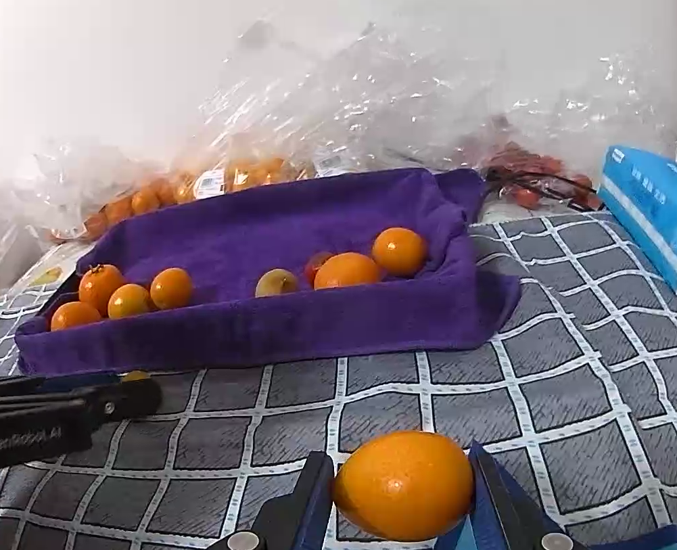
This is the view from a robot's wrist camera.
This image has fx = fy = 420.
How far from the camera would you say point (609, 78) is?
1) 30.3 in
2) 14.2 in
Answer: 2
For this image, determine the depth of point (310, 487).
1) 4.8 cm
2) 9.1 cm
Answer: 2
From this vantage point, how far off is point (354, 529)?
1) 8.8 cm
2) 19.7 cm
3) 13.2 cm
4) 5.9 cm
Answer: 3
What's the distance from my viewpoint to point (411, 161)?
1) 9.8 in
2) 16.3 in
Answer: 2
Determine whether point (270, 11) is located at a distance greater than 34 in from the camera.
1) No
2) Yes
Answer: 1
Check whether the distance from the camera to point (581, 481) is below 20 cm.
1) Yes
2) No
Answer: 1
